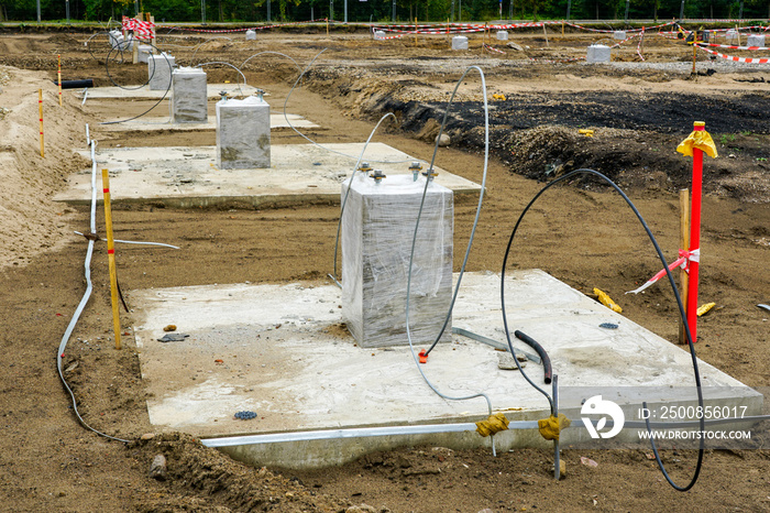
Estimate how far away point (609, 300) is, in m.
6.795
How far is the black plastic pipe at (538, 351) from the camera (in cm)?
490.2
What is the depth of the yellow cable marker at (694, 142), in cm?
534.8
